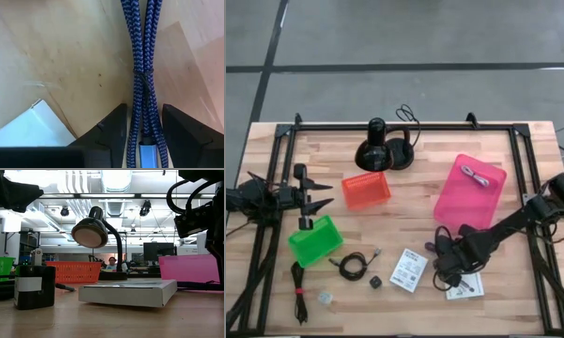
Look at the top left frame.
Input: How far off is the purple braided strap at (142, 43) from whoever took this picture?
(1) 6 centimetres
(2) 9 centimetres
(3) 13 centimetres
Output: (2)
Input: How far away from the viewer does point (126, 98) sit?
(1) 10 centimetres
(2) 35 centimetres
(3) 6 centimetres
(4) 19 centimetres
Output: (1)
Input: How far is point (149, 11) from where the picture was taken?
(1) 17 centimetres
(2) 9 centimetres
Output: (2)
